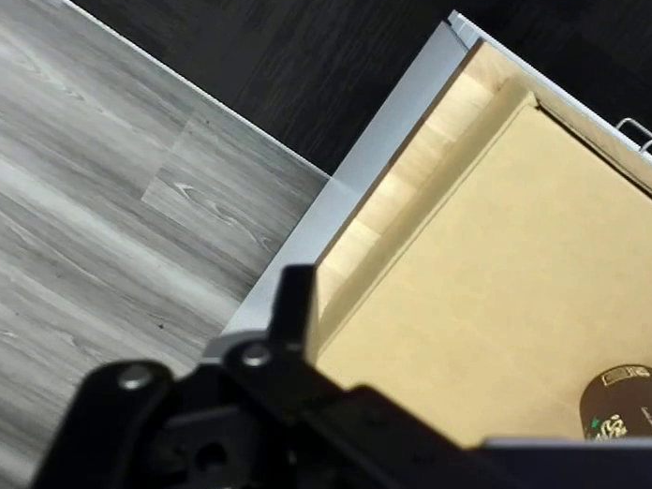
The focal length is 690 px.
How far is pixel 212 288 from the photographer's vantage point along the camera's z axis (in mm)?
1509

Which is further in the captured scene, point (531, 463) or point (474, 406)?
point (474, 406)

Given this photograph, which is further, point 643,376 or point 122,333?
point 122,333

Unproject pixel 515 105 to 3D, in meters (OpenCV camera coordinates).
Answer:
(0.107, -0.078, 0.378)

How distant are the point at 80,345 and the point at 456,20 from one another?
1.111m

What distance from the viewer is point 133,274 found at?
151.7cm

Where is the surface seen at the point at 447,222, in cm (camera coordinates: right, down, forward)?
(7.0, -1.3, 39.4)

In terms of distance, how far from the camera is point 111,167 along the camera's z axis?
1426 millimetres

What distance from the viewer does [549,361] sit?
0.420 m

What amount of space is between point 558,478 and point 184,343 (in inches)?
60.32

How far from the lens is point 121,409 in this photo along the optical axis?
0.336ft

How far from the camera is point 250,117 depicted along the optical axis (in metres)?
1.350

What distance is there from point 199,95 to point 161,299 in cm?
46.3

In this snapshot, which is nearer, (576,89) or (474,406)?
(474,406)

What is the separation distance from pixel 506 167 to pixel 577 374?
14.2 cm

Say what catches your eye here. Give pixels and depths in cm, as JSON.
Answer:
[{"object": "cup", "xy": [644, 406], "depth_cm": 36.7}]

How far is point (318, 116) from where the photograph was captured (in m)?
1.334

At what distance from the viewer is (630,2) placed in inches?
46.84
